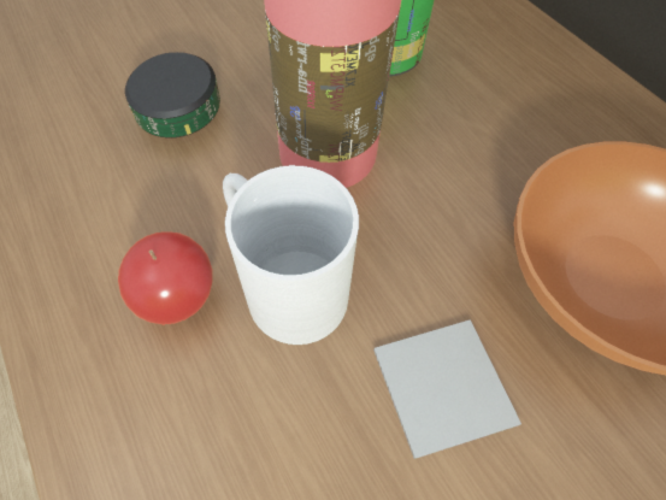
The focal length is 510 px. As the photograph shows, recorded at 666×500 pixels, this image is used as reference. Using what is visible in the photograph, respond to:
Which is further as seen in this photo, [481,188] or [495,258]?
[481,188]

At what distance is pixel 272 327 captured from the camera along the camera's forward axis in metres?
0.353

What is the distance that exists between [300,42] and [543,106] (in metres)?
0.285

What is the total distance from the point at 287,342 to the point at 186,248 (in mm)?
100

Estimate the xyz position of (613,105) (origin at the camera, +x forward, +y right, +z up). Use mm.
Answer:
(492, 259, 135)

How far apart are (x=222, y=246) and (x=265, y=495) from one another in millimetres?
183

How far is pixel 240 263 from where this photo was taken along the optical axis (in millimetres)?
285

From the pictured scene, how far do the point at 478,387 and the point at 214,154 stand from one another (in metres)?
0.288

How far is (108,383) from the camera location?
0.358 meters

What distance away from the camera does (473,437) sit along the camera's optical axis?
0.348m

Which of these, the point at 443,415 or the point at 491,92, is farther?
the point at 491,92

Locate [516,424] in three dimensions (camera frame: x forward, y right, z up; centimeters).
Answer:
(35.3, 11.7, -11.2)

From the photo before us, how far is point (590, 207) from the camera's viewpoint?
42.5 cm

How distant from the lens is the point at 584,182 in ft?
1.377

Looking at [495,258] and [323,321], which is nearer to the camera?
[323,321]

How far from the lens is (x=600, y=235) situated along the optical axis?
1.384 feet

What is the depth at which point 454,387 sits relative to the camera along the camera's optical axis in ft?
1.188
